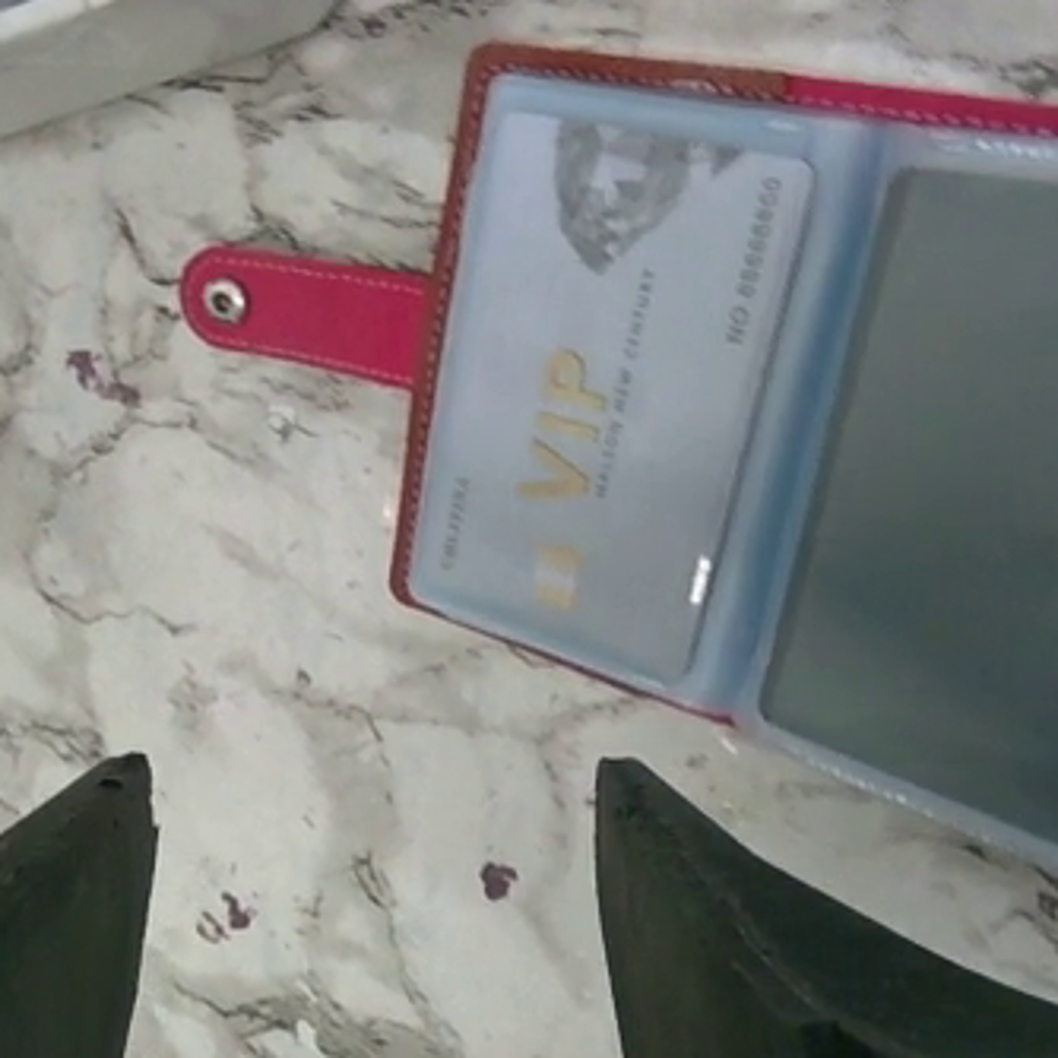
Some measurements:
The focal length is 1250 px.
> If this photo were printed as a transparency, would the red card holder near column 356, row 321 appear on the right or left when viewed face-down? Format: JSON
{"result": "right"}
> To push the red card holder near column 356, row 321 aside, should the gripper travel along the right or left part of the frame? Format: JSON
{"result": "left"}
